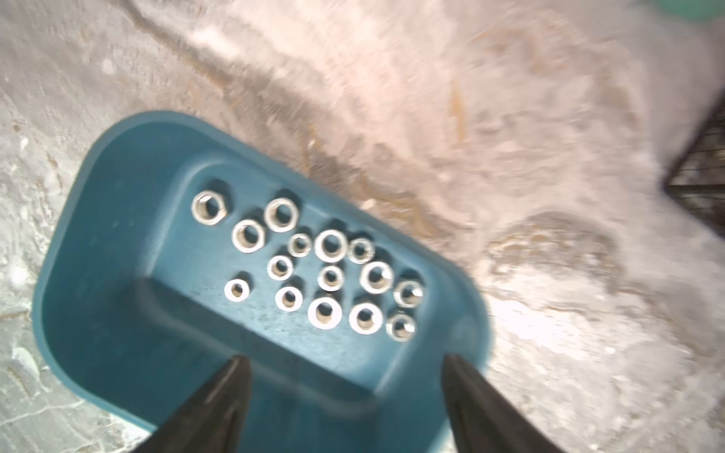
For alignment with the small nut at (275, 224), what lateral step should the arm take in m?
left by 0.058
camera to the shallow dark teal-blue plastic tub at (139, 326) distance pls
Give it in m. Just the number.
0.180
Which direction and how far sideways to align the fingertips with the shallow dark teal-blue plastic tub in m?
left by 0.149
How much approach distance remains between the fingertips and the small nut at (275, 224) in m? Just the number.
0.115
